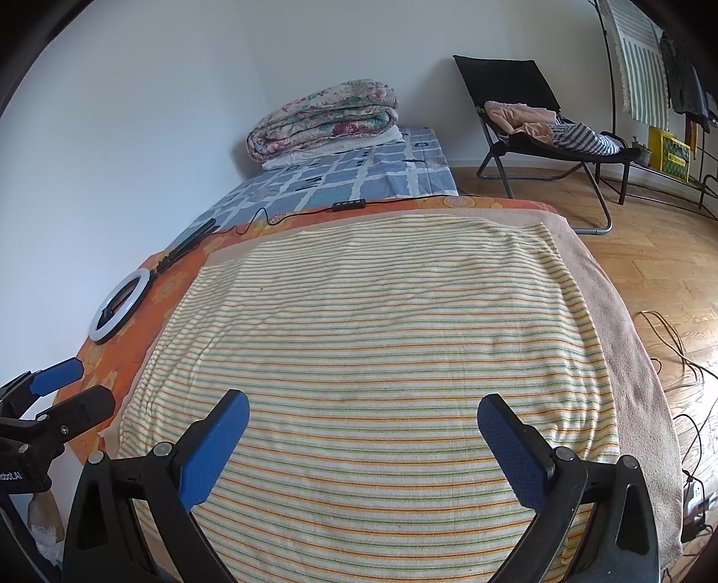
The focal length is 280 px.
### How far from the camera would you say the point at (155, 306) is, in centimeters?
45.8 cm

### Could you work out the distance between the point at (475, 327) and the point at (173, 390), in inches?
13.6 in

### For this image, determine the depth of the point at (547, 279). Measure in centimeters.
27.5 cm

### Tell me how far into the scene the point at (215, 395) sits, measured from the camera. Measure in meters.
0.255 m

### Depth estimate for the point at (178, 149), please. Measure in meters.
0.798 m

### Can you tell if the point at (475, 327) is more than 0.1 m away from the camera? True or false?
true

